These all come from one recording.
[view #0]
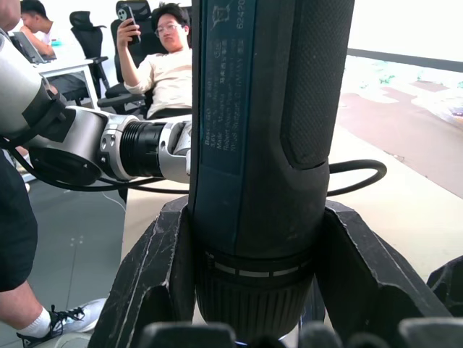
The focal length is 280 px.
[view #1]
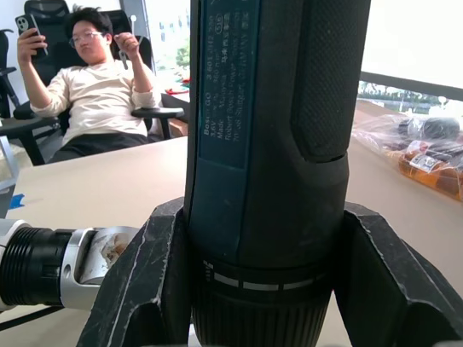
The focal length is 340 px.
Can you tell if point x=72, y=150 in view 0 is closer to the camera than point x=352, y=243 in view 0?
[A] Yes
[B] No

B

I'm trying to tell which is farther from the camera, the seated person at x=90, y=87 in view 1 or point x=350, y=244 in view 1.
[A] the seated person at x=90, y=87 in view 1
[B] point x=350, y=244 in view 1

A

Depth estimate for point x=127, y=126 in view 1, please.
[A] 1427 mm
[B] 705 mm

A

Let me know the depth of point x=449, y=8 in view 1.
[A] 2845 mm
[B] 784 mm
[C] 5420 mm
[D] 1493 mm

B

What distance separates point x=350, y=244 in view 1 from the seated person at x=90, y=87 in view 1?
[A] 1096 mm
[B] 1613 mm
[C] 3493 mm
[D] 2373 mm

B

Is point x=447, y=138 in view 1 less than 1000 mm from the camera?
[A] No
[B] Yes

B

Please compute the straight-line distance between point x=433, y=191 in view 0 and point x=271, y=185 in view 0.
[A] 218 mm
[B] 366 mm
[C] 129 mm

B

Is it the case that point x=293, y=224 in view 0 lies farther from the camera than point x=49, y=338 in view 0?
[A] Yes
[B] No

B

